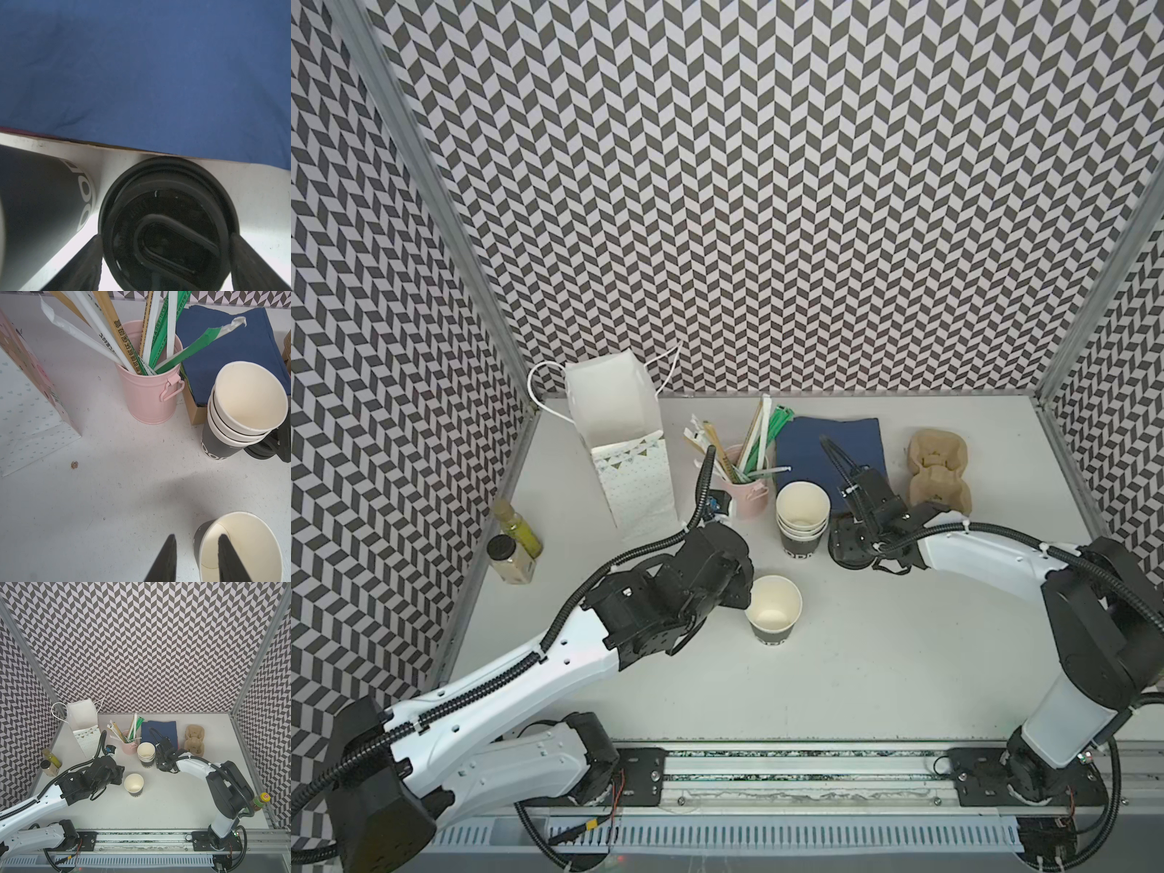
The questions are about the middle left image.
Give an estimate of the distance between the surface at (287, 380) and the surface at (105, 404). In centimeters, please. Return JSON.
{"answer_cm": 35.8}
Estimate the camera's range to the surface at (122, 532). In centimeters, please. Return JSON.
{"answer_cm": 25.1}
I'm wondering how far the surface at (287, 320) is from the surface at (57, 471). In centimeters, please. Return JSON.
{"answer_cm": 71.1}
What's the distance to the surface at (105, 404) from the camera position (centimeters)? Return JSON.
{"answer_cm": 33.7}
Check: the surface at (57, 471) nearer than 20 centimeters to camera? Return JSON.
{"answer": false}
